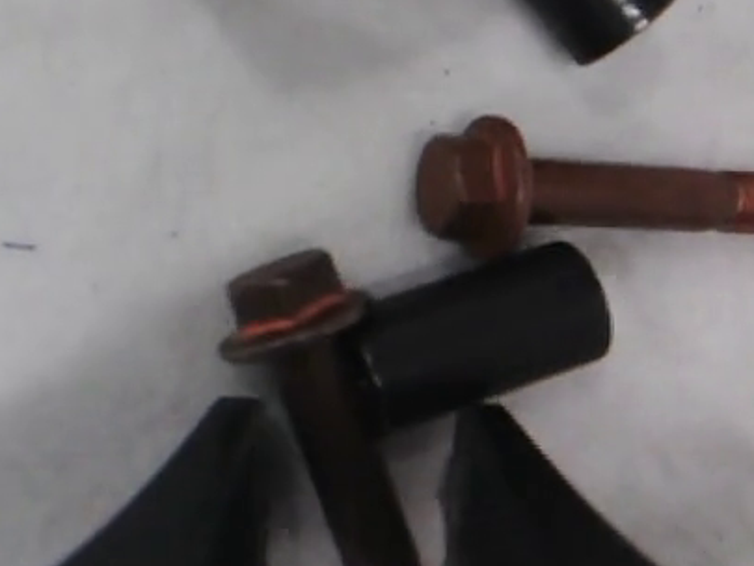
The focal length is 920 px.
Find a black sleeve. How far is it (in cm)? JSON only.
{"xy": [488, 337], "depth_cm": 11.9}
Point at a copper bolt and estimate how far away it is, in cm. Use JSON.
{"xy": [313, 375], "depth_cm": 11.4}
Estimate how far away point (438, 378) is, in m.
0.117
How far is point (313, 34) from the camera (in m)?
0.127
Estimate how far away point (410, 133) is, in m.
0.130
